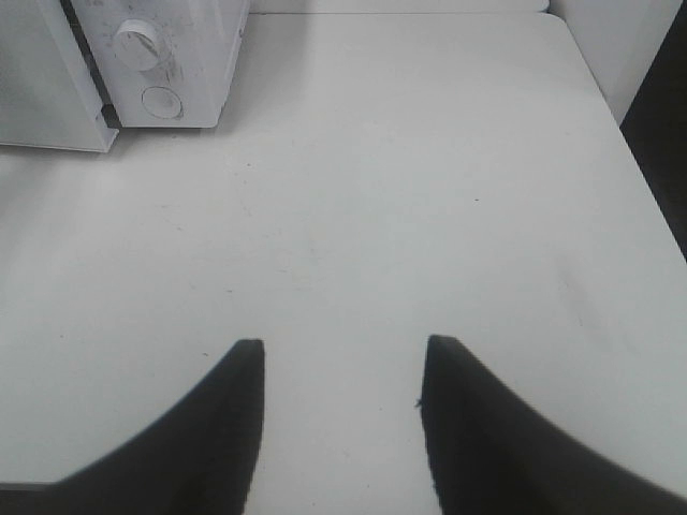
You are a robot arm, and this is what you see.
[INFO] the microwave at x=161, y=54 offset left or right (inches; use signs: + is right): -5.6
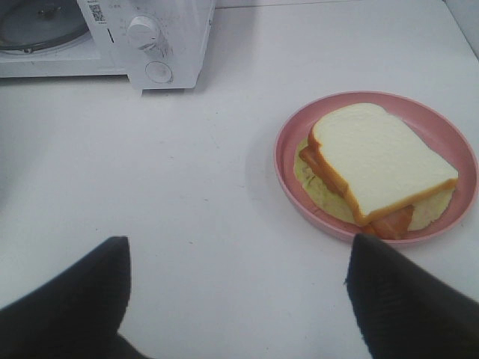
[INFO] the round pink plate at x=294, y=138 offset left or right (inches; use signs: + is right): 2.9
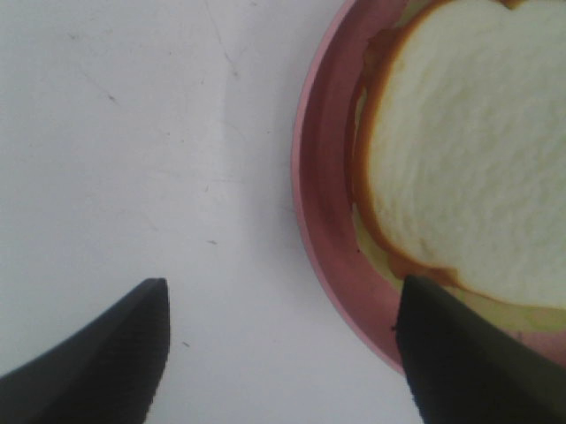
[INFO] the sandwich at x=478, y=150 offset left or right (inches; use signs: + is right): 2.6
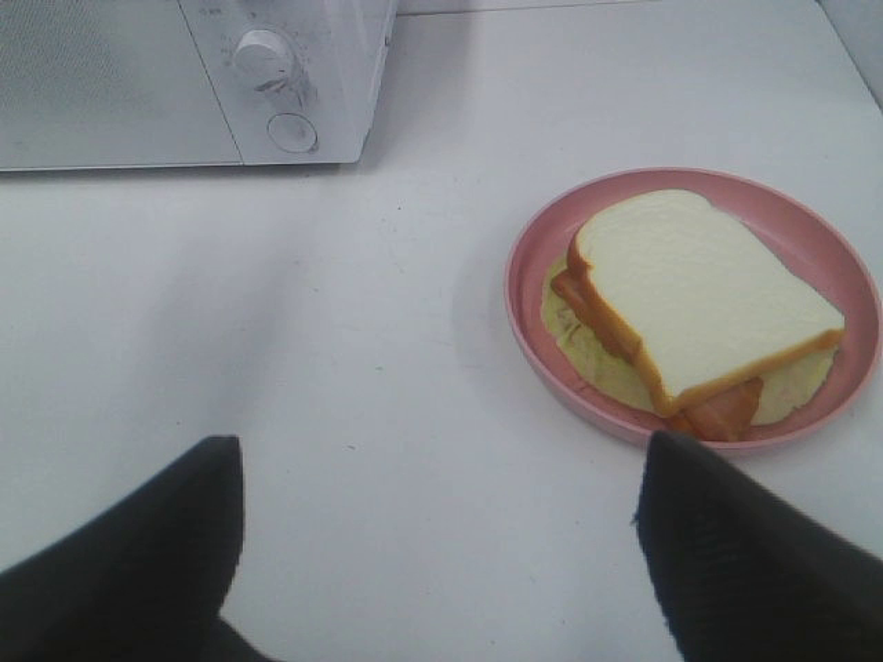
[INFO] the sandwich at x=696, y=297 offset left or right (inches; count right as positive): 5.6
